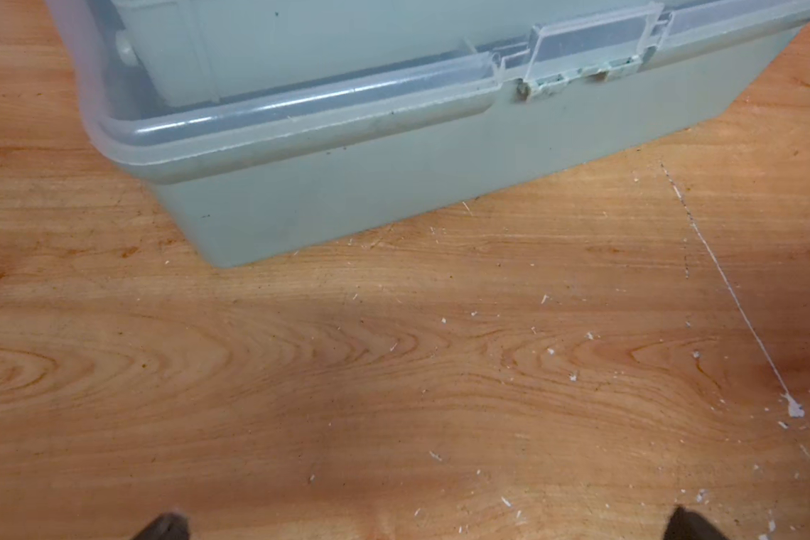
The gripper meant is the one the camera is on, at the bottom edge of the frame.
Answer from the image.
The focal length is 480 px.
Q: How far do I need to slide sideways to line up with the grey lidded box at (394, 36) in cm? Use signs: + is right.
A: -1.0
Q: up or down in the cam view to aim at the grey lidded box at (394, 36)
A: up
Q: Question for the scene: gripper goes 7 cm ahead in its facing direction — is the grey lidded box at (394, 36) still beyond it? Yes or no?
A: yes
